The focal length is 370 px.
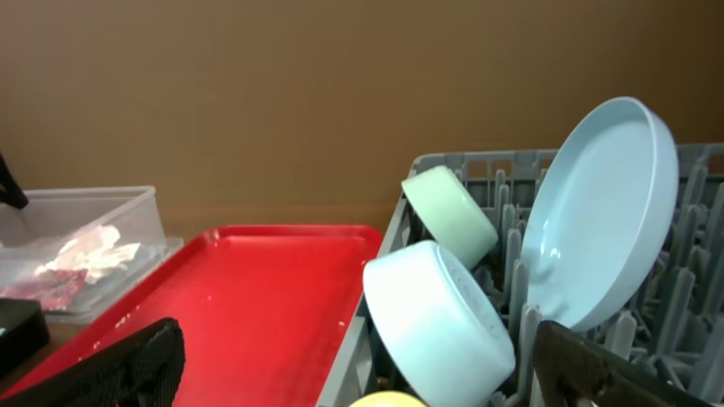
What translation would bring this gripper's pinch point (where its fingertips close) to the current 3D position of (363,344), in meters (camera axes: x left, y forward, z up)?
(-0.003, 0.133, -0.053)

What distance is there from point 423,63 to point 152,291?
49.0 cm

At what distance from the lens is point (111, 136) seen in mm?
714

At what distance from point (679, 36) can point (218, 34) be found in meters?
0.66

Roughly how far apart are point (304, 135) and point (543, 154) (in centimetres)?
37.1

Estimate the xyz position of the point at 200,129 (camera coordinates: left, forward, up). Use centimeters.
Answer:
(28.8, 66.7, 13.3)

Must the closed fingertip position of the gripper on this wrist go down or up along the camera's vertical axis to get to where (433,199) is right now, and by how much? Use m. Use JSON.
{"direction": "up", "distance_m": 0.038}

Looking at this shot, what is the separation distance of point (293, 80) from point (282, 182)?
7.18 inches

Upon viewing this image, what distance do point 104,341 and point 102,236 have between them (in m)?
0.14

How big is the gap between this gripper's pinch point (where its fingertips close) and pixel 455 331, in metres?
0.12

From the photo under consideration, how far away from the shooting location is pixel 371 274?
238 millimetres

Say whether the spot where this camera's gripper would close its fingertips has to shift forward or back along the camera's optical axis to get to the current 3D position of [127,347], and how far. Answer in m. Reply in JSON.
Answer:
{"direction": "back", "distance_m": 0.021}

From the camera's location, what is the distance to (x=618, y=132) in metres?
0.29

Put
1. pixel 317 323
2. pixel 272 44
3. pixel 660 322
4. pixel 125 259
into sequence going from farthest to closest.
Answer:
pixel 272 44 → pixel 125 259 → pixel 317 323 → pixel 660 322

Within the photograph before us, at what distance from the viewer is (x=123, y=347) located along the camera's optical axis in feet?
0.24

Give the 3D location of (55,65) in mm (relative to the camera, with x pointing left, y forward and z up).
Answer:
(562, 675, 256)

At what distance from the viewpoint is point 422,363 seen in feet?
0.66

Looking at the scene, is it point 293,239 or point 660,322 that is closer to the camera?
point 660,322

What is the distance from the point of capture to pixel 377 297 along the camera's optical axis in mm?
220

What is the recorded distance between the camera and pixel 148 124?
2.249 ft

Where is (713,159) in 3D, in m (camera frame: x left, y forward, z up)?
(-0.441, 0.453, 0.053)

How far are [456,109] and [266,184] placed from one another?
361mm

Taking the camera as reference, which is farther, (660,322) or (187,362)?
(187,362)

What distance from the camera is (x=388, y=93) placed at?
22.55 inches

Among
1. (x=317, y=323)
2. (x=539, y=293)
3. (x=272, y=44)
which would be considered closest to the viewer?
(x=539, y=293)

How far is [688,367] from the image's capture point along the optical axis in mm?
271

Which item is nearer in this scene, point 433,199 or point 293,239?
point 433,199
